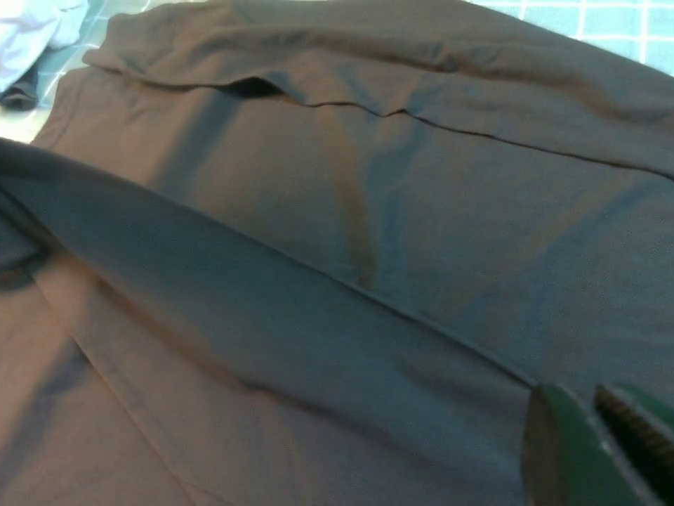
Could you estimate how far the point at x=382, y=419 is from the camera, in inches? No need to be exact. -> Roughly 15 in from the viewpoint.
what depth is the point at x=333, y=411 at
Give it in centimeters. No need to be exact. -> Roughly 39 cm from the viewpoint.
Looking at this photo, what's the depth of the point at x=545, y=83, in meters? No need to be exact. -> Its depth is about 0.49 m.
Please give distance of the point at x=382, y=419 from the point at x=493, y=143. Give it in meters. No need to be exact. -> Estimated: 0.22 m.
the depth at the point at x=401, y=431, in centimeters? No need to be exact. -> Somewhere near 37 cm.
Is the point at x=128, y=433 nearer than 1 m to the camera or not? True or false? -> True.
